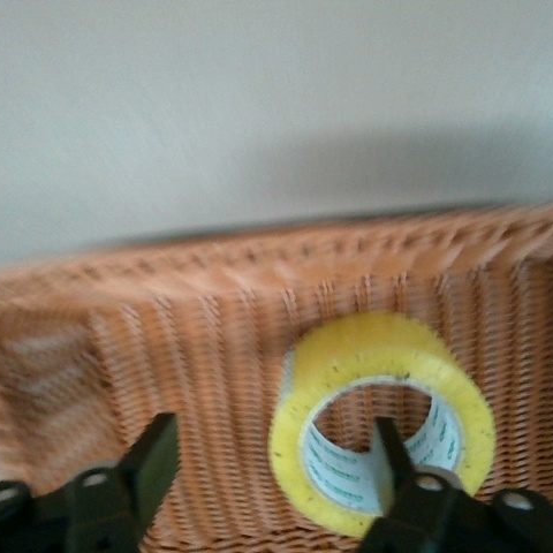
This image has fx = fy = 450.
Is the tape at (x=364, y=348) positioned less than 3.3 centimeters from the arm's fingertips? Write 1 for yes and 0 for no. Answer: 0
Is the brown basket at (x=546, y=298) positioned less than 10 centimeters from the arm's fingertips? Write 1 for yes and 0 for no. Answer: 0
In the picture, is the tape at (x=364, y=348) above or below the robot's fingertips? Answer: above
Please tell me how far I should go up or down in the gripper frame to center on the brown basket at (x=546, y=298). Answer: up by 4.4 centimeters
